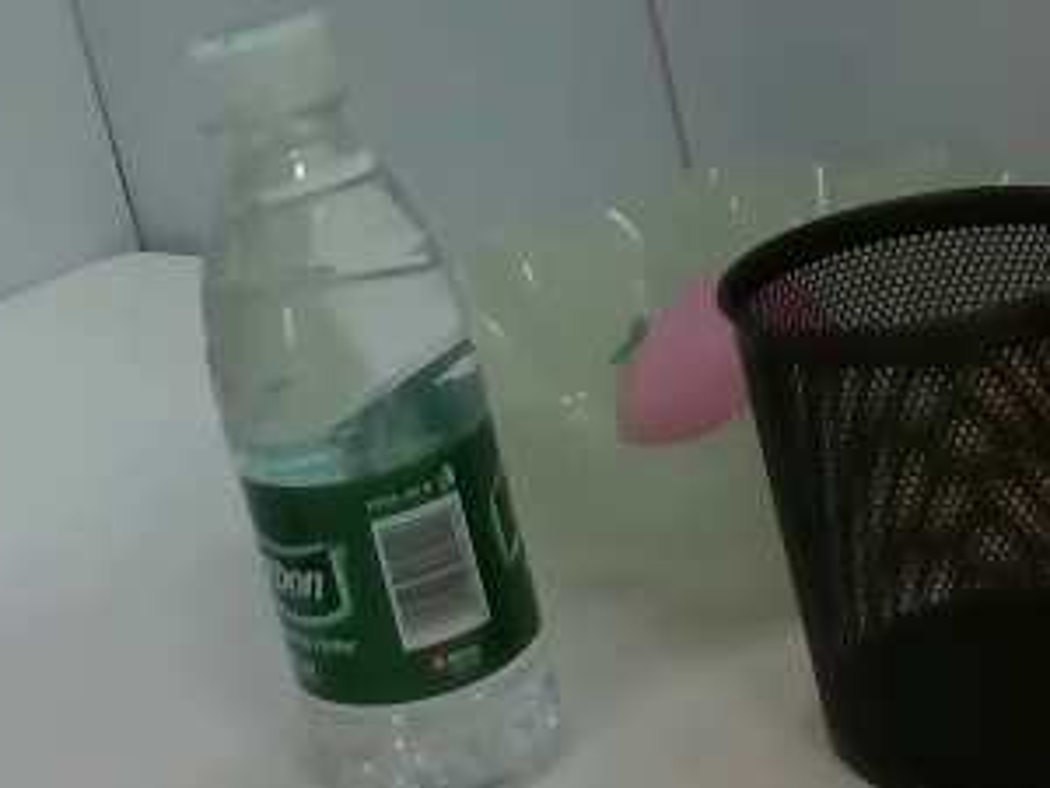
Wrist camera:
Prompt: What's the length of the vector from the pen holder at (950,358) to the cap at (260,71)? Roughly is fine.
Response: It comes to 15 cm.

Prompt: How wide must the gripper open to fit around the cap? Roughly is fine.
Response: About 2 cm across.

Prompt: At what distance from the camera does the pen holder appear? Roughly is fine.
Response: 40 cm, roughly.

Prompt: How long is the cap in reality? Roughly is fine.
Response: I make the cap about 3 cm.

